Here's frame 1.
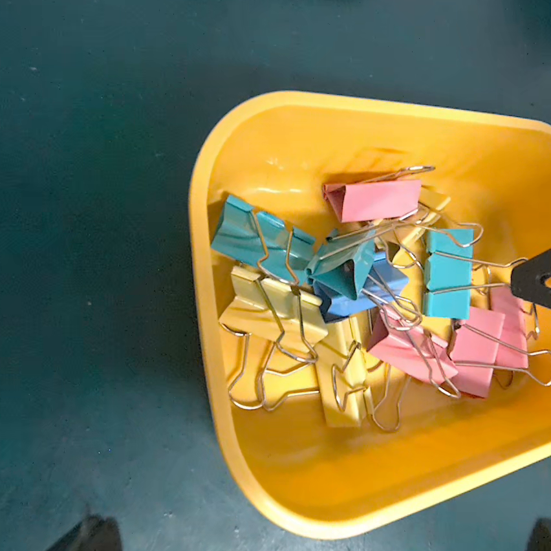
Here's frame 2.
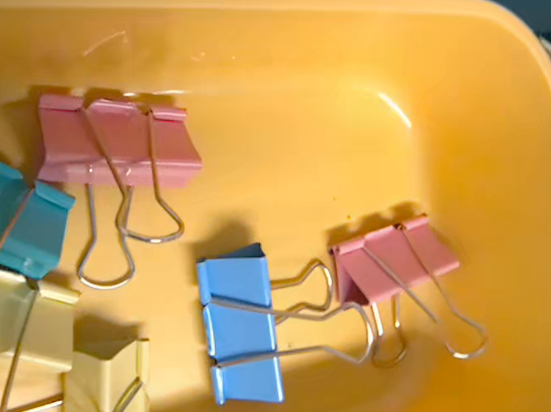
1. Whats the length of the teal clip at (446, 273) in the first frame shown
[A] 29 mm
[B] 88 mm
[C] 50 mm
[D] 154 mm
C
